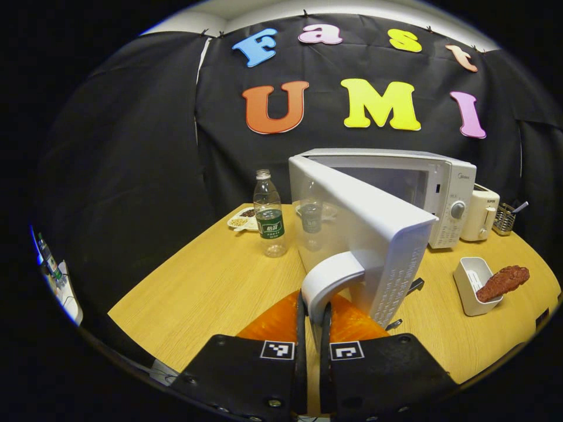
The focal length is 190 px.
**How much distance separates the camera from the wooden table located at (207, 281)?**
34.6 cm.

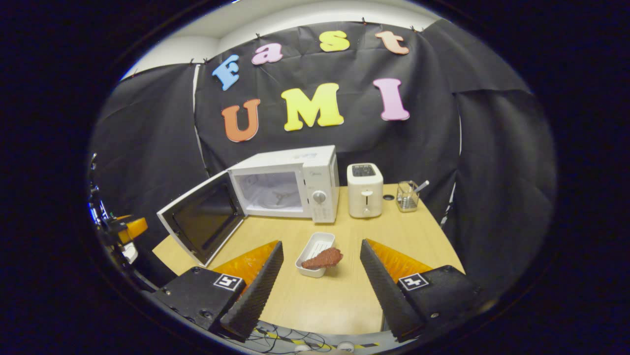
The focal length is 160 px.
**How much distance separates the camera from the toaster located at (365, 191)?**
51.5 cm.

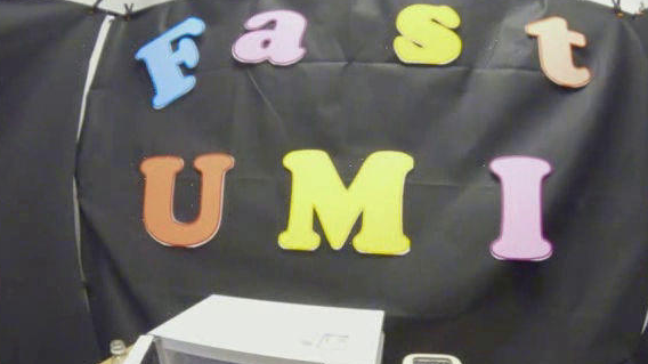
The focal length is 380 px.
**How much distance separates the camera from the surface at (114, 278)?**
106.1 cm.

